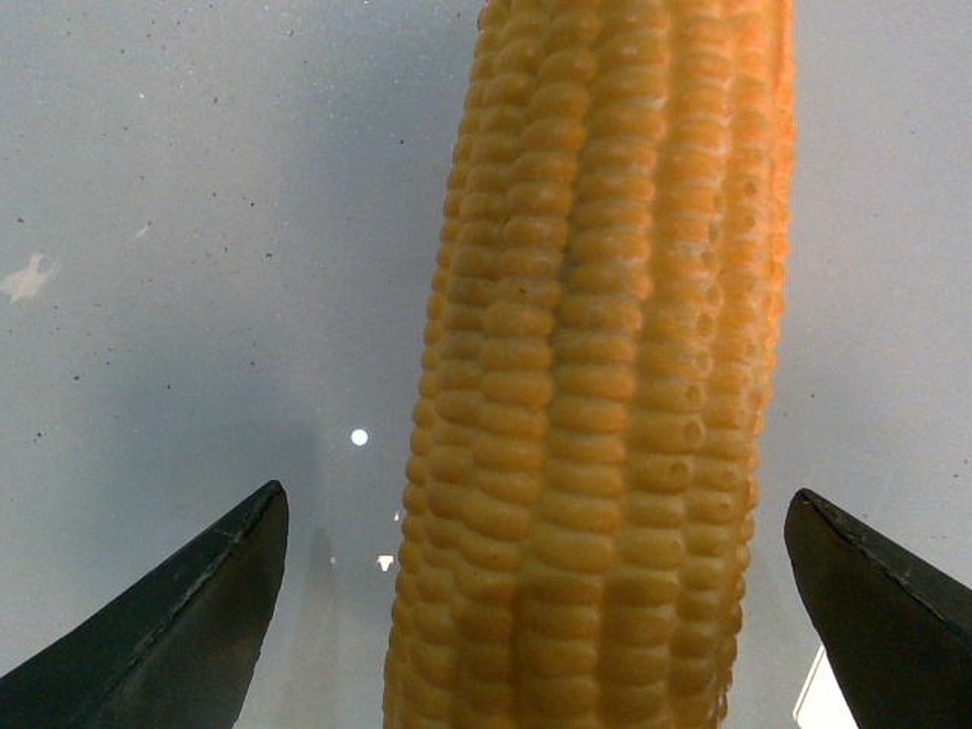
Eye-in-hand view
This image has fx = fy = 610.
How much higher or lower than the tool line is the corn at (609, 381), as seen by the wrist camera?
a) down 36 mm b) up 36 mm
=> b
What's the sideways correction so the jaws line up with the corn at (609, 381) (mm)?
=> right 6 mm
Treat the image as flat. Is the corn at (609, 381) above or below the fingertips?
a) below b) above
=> b
